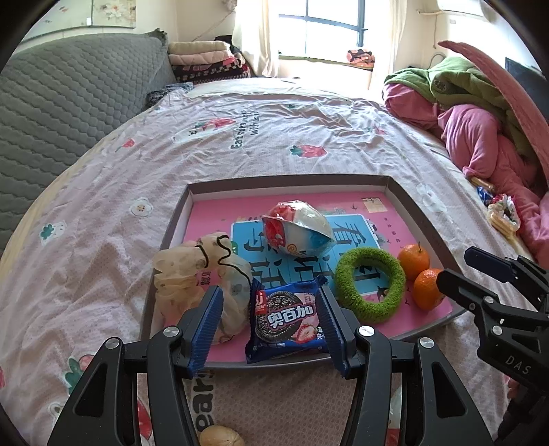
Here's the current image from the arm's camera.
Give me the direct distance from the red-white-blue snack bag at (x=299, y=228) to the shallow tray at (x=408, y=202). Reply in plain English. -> The distance is about 0.182m.
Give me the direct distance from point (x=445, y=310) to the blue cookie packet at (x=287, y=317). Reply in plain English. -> The distance is about 0.172m.
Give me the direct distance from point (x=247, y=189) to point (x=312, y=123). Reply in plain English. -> The distance is about 0.347m.
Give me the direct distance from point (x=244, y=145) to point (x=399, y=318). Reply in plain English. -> The distance is about 0.396m.
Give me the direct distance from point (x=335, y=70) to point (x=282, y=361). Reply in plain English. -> The distance is about 3.026m.
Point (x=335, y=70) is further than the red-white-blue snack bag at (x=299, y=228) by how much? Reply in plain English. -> It's 1.840m farther away.
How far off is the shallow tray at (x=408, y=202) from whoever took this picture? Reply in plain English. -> About 0.246m.
